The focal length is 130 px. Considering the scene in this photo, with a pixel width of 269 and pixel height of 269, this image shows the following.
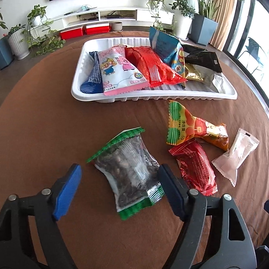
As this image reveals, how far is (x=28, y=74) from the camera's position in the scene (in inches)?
8.17

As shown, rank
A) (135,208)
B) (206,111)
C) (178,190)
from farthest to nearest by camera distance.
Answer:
1. (206,111)
2. (135,208)
3. (178,190)

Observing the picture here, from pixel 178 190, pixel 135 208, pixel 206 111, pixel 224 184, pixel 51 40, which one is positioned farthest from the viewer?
pixel 51 40

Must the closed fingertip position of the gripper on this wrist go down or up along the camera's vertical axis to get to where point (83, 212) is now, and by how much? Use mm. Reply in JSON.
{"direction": "down", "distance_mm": 47}

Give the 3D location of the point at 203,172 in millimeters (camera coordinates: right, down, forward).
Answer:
(75, 41, 121)

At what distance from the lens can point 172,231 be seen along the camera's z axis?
10.3 cm

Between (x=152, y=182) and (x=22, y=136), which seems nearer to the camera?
(x=152, y=182)

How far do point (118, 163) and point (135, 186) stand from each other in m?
0.03

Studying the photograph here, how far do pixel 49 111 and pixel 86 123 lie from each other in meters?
0.07

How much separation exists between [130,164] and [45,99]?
17.6 cm

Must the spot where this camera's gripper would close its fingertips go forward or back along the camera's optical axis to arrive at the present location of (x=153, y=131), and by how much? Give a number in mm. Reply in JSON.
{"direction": "forward", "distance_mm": 28}

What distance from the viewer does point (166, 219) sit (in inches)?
4.34

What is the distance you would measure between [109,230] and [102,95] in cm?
14.6

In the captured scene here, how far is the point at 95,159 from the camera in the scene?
13.3 centimetres

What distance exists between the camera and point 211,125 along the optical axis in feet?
0.40

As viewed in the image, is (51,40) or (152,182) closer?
(152,182)

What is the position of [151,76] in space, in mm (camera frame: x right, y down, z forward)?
(22, -74, 150)

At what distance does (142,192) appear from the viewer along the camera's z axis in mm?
105

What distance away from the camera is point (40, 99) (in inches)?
6.72

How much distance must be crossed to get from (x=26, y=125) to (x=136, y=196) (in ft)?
0.61

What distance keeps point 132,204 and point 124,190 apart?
1.7 centimetres

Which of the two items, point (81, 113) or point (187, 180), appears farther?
point (81, 113)

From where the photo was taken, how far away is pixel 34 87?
0.18m

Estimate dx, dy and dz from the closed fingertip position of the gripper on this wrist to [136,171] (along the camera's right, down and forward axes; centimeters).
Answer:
(1.8, 0.0, -1.7)

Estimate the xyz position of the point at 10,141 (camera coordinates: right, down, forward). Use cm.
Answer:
(-19.2, 1.1, 12.9)

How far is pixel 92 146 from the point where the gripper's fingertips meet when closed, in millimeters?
40

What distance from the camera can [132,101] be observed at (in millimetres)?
178
